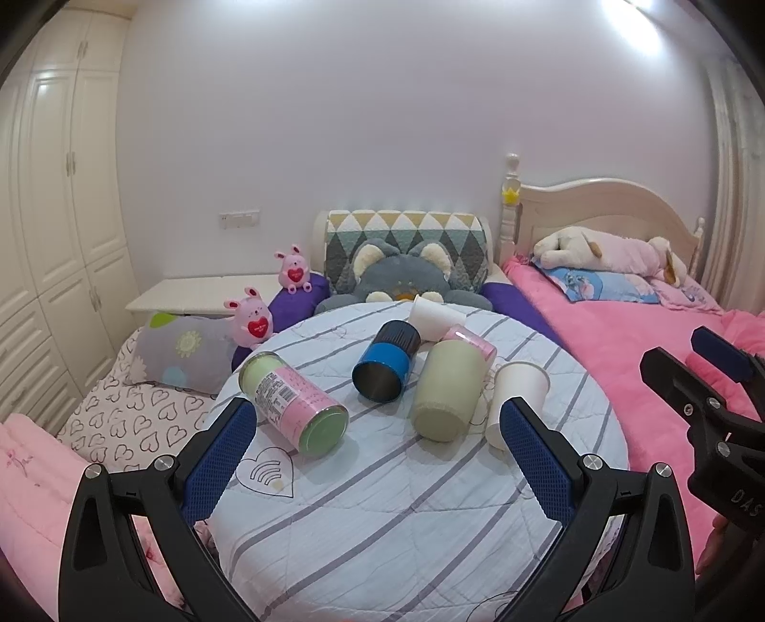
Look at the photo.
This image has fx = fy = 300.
### Which one is more in the foreground, the blue-and-black metal cup seen at <381, 372> or the white paper cup seen at <431, 318>?
A) the blue-and-black metal cup
B) the white paper cup
A

### How broad is the blue-and-black metal cup seen at <381, 372>?
A) 124 millimeters
B) 261 millimeters
C) 28 millimeters
D) 59 millimeters
D

